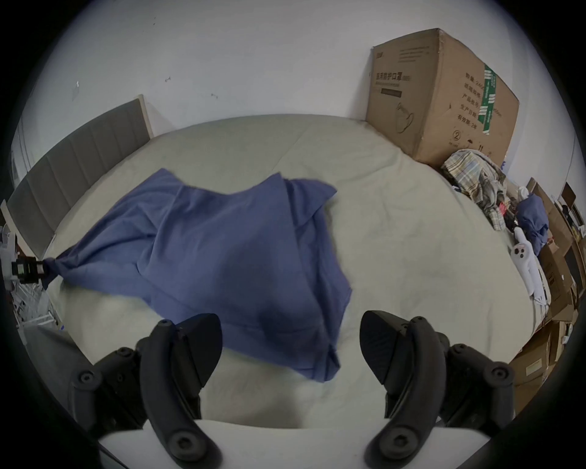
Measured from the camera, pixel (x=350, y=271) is 18.8 cm away.
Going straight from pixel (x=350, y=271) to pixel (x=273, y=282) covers 8.7 cm.
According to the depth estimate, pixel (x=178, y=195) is 26.3 cm from the camera.
